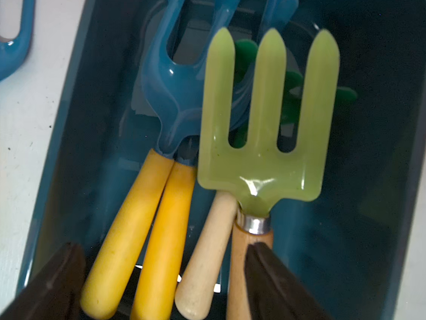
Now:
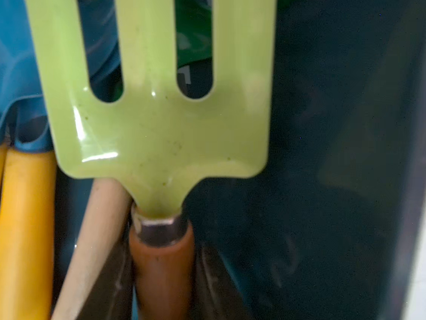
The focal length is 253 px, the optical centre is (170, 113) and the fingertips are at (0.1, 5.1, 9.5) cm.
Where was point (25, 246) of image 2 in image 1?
[175, 221]
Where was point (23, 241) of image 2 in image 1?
[174, 218]
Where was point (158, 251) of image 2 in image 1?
[253, 235]
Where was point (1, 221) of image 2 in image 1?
[164, 202]
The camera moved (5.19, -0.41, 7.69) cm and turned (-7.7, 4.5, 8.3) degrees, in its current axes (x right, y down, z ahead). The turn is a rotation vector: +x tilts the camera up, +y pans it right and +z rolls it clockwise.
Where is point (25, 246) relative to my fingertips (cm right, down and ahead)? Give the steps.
In image 1: (175, 221)
Lens distortion: small
With the camera's turn undone = (175, 221) rotated by (7.7, -4.5, -8.3) degrees = (168, 182)
Disparity in x = 168 - 25 = 143 px
Pixels from centre = 168 - 170 = -2 px
Depth = (focal length * move right - pixels from centre * move ahead) / disparity = (253 * 5.19 - (-2) * 7.69) / 143 = (1313.07 - (-15.38)) / 143 = 1328.45 / 143 = 9.3 cm
Right of the camera ~ -5.3 cm
Down from the camera ~ 4.5 cm
From the fingertips = (right, down, depth) - fingertips = (-5.3, 4.5, 9.3) - (0.1, 5.1, 9.5) = (-5.4, -0.6, -0.2) cm
If I closed now, would that point be between the fingertips? no
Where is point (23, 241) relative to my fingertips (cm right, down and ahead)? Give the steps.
In image 1: (174, 218)
Lens distortion: small
With the camera's turn undone = (174, 218) rotated by (7.7, -4.5, -8.3) degrees = (166, 180)
Disparity in x = 166 - 23 = 143 px
Pixels from centre = 166 - 170 = -4 px
Depth = (focal length * move right - pixels from centre * move ahead) / disparity = (253 * 5.19 - (-4) * 7.69) / 143 = (1313.07 - (-30.76)) / 143 = 1343.83 / 143 = 9.4 cm
Right of the camera ~ -5.4 cm
Down from the camera ~ 4.4 cm
From the fingertips = (right, down, depth) - fingertips = (-5.4, 4.4, 9.4) - (0.1, 5.1, 9.5) = (-5.5, -0.7, -0.1) cm
If I closed now, would that point be between the fingertips? no
